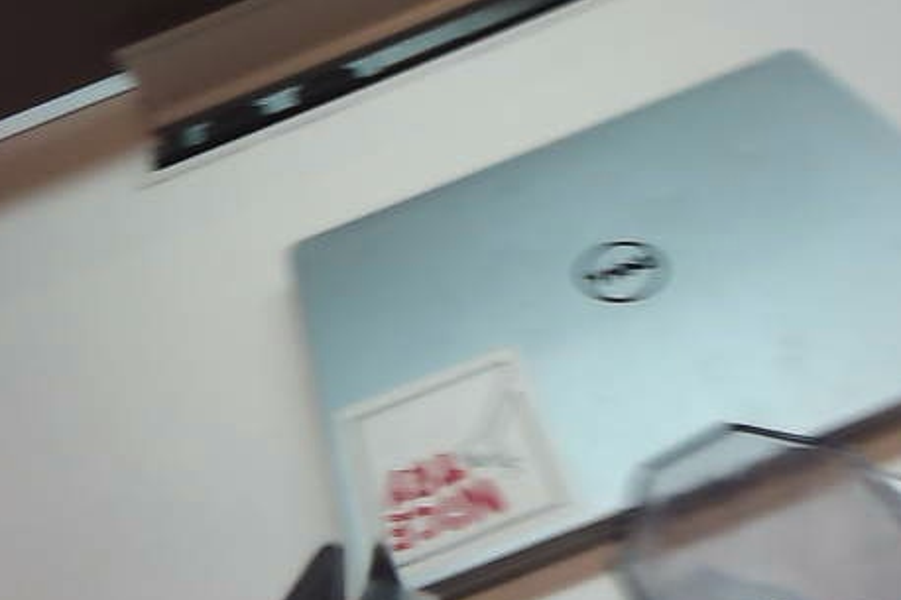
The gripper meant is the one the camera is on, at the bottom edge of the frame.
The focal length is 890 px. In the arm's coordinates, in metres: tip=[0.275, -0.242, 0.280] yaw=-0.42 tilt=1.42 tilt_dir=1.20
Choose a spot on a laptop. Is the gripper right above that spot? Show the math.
Laptop: at (742, 248)
Spot straight below the gripper: below the picture
Error right in the picture ≈ 0.093 m
Error up in the picture ≈ 0.273 m
Picture right, in the arm's axes = (cos(yaw), sin(yaw)) = (cos(-0.42), sin(-0.42)) = (0.913, -0.408)
Picture up, in the arm's axes = (-sin(yaw), cos(yaw)) = (0.408, 0.913)
Move = error right × picture right + error up × picture up = 0.093 × (0.913, -0.408) + 0.273 × (0.408, 0.913) = (0.196, 0.211) m
New position = tip + move = (0.275, -0.242) + (0.196, 0.211) = (0.471, -0.031) m
Length of the move = √(0.196² + 0.211²) = 0.288 m
Lined up (within 0.02 m)? 0.288 ≥ 0.02, so no
